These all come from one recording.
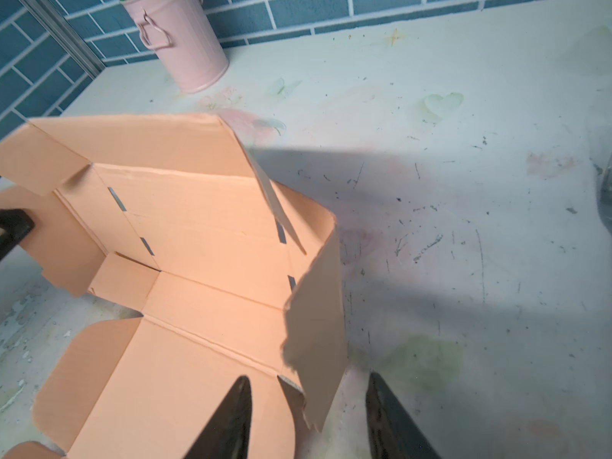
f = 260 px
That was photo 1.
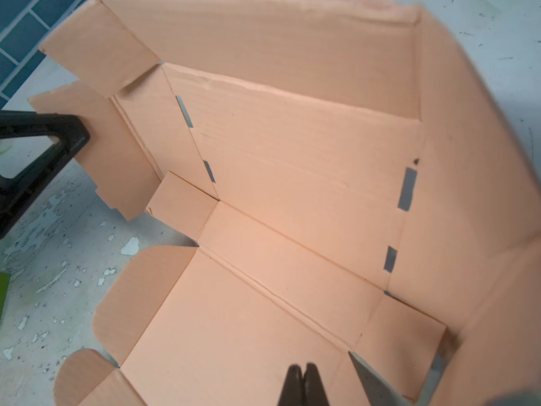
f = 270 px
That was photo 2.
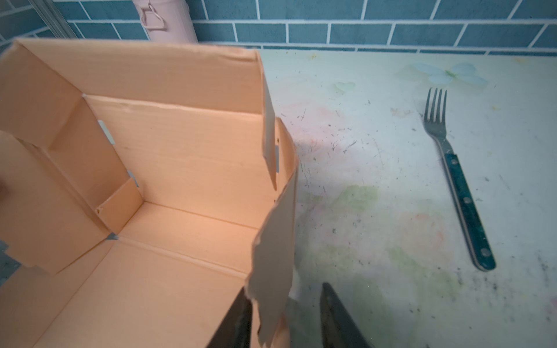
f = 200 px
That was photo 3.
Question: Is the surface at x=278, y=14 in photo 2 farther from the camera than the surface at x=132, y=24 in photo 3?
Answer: no

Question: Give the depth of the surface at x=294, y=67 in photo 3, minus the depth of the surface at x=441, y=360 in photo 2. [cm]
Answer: 27

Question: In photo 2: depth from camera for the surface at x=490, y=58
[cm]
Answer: 20

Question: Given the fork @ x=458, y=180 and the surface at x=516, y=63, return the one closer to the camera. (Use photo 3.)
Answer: fork @ x=458, y=180

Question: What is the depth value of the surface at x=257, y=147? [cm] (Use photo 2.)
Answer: 15

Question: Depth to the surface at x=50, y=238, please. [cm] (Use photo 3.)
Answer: 14

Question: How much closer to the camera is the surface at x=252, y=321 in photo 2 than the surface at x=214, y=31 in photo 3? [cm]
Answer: 30

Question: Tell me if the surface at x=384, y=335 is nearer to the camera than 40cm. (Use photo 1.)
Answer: yes

